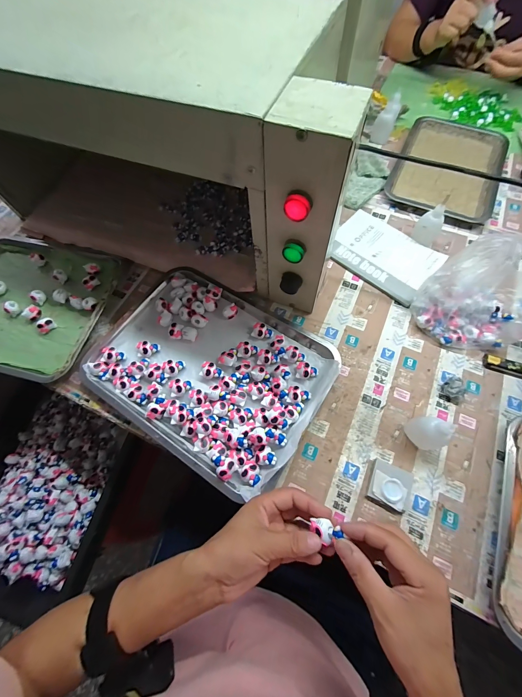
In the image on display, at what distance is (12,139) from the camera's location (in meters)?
0.53

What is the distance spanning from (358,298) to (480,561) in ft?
1.28

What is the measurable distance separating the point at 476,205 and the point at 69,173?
0.86 metres

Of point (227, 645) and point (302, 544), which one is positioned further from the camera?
point (227, 645)

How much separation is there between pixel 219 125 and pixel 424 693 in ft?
1.62

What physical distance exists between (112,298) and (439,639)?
582mm

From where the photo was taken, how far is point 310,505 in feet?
0.97

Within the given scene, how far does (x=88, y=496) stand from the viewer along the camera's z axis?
56.5cm

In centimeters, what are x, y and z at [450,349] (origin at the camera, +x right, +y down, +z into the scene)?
(31.0, 0.0, 44.4)

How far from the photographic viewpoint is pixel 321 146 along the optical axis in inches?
9.32

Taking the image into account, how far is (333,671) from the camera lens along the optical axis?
32.1 cm

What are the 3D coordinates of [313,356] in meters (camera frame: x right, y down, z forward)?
(0.086, 0.013, 0.442)

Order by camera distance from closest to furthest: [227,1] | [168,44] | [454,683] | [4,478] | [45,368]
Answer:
[454,683], [168,44], [227,1], [45,368], [4,478]

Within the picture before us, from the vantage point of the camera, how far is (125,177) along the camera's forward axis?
629 millimetres

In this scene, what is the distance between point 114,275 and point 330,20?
474 millimetres

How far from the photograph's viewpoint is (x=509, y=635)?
0.941 feet

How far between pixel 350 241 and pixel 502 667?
1.18 meters

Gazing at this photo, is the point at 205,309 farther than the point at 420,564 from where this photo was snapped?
Yes

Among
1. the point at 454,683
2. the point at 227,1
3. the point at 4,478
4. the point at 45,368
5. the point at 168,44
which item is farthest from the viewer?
the point at 4,478

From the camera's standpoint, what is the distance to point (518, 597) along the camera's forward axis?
310 millimetres

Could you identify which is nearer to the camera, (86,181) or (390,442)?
(390,442)

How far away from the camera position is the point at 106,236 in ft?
1.69

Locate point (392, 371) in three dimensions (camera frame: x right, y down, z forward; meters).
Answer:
(0.208, 0.036, 0.432)
